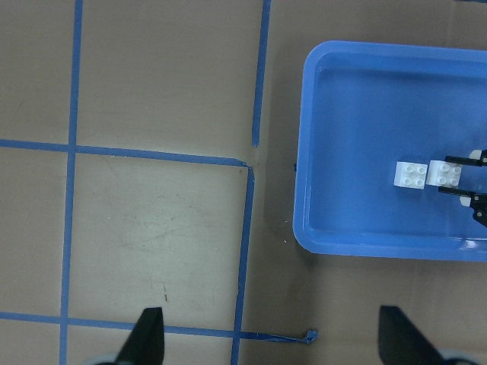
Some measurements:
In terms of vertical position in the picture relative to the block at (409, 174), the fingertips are further down.
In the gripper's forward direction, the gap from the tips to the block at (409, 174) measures 0.303 meters.
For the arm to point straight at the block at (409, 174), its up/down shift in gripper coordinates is 0.036 meters up.
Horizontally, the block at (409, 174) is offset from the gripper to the right.
